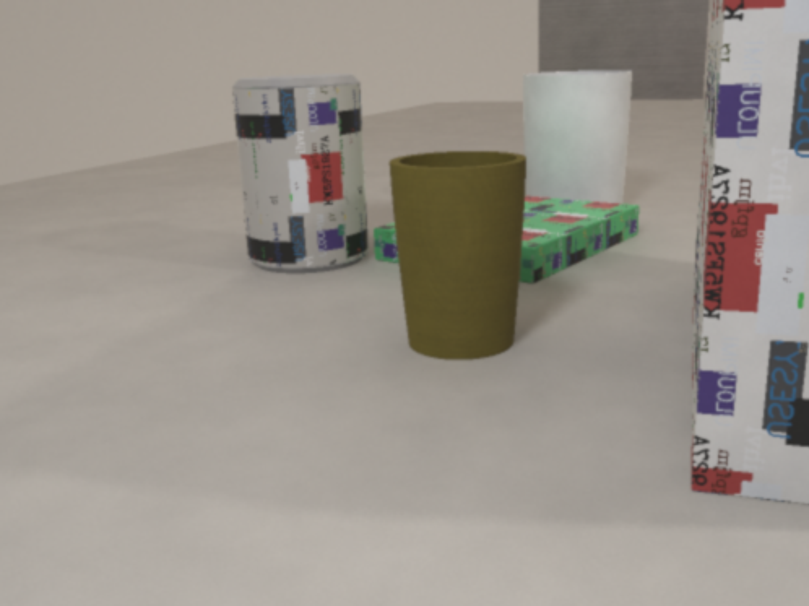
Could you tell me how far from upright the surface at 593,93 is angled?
1°

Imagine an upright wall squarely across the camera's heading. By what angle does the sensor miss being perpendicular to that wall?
73°

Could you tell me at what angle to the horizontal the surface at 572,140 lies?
88°

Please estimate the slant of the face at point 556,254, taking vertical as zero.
0°

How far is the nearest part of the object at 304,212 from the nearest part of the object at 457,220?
118 mm

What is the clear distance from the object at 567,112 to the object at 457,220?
245 mm

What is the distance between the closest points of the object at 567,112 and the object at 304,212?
154 mm

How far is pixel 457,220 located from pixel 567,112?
300 mm

